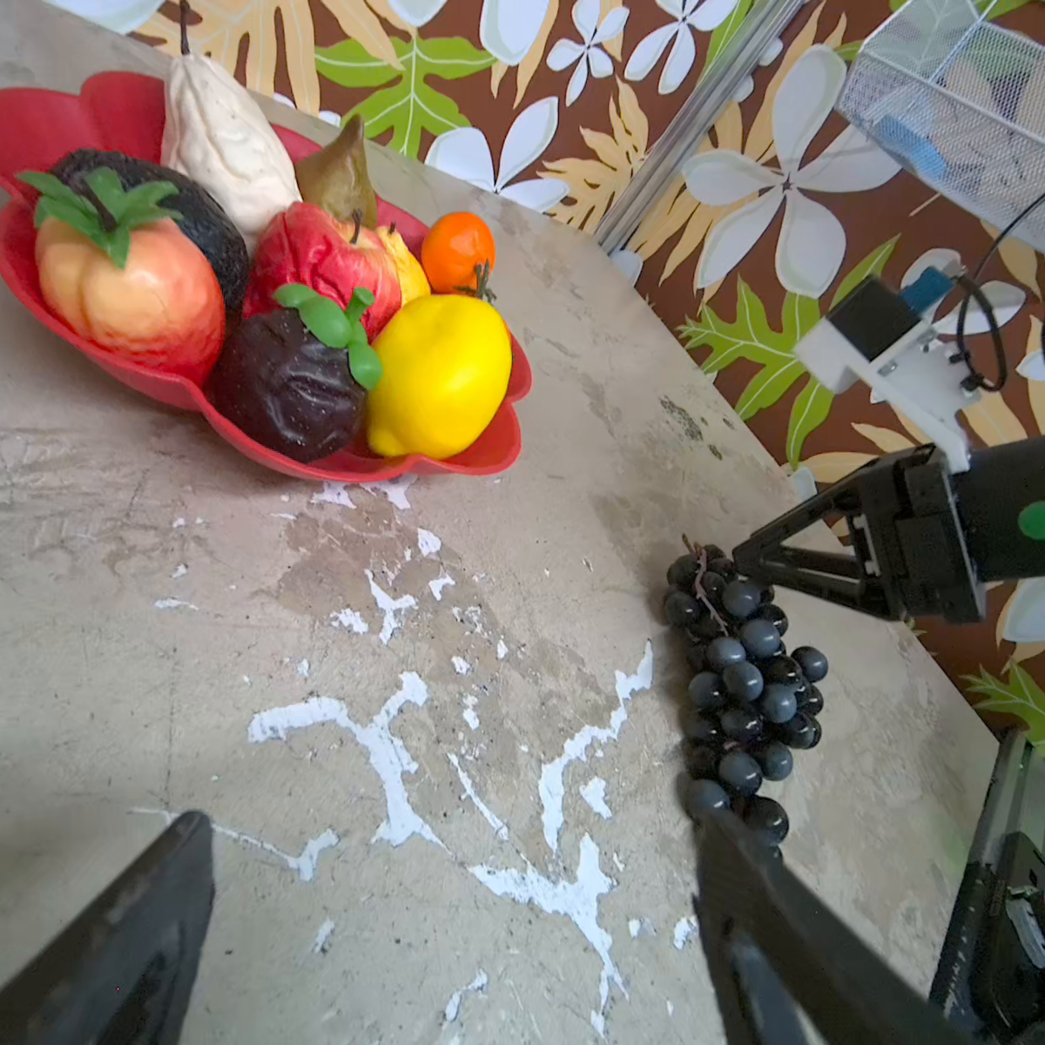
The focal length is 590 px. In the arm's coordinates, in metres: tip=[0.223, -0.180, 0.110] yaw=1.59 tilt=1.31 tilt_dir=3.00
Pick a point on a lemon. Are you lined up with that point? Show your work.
Lemon: at (439, 375)
Spot straight below the gripper: (254, 980)
Error right in the image ≈ 0.014 m
Error up in the image ≈ 0.188 m
Image right, in the arm's axes = (cos(yaw), sin(yaw)) = (cos(1.59), sin(1.59)) = (-0.019, 1.000)
Image up, in the arm's axes = (-sin(yaw), cos(yaw)) = (-1.000, -0.019)
Move = error right × image right + error up × image up = 0.014 × (-0.019, 1.000) + 0.188 × (-1.000, -0.019) = (-0.188, 0.010) m
Goal = tip + move = (0.223, -0.180) + (-0.188, 0.010) = (0.035, -0.170) m
Length of the move = √((-0.188)² + 0.010²) = 0.188 m
Lined up (within 0.02 m)? 0.188 ≥ 0.02, so no
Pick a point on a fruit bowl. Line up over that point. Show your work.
Fruit bowl: at (40, 118)
Spot straight below the gripper: (254, 980)
Error right in the image ≈ -0.163 m
Error up in the image ≈ 0.243 m
Image right, in the arm's axes = (cos(yaw), sin(yaw)) = (cos(1.59), sin(1.59)) = (-0.019, 1.000)
Image up, in the arm's axes = (-sin(yaw), cos(yaw)) = (-1.000, -0.019)
Move = error right × image right + error up × image up = -0.163 × (-0.019, 1.000) + 0.243 × (-1.000, -0.019) = (-0.240, -0.168) m
Goal = tip + move = (0.223, -0.180) + (-0.240, -0.168) = (-0.017, -0.348) m
Length of the move = √((-0.240)² + (-0.168)²) = 0.293 m
Already lined up (within 0.02 m)? 0.293 ≥ 0.02, so no
